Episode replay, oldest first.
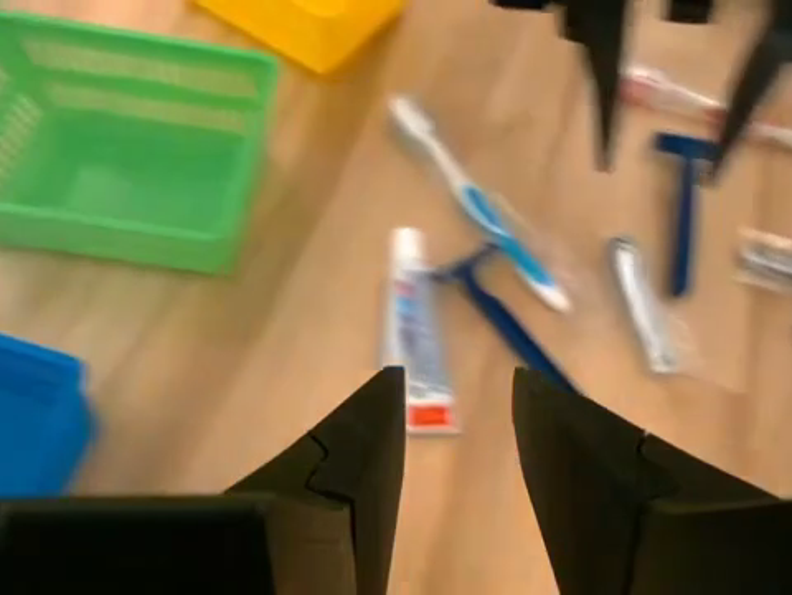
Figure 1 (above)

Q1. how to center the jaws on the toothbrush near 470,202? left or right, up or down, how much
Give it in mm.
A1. right by 21mm / up by 6mm

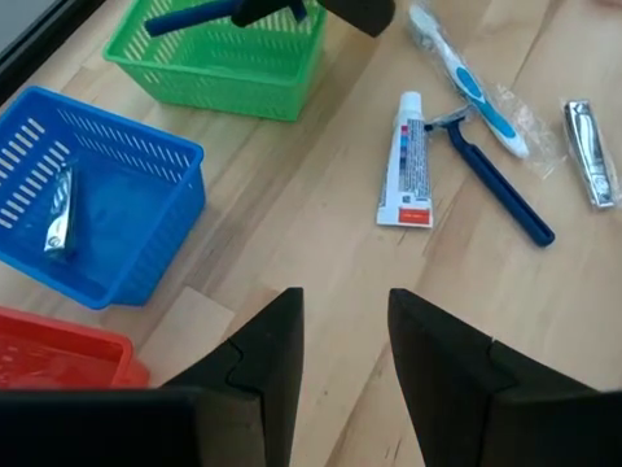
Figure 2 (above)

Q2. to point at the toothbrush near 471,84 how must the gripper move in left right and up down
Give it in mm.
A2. right by 112mm / up by 56mm

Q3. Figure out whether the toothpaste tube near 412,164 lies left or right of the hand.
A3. right

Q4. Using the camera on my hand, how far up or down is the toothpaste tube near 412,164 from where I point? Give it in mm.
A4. up by 4mm

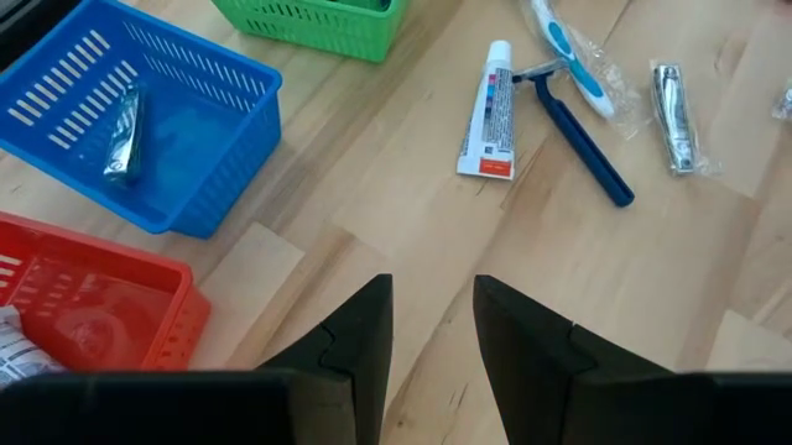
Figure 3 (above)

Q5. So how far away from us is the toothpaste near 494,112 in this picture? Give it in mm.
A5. 268mm

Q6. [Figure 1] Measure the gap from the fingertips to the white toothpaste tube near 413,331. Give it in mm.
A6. 149mm

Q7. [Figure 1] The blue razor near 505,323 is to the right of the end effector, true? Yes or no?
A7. yes

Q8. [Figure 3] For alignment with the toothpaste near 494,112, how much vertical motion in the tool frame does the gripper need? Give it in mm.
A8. up by 36mm

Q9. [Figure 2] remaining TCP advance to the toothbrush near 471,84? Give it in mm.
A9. 245mm

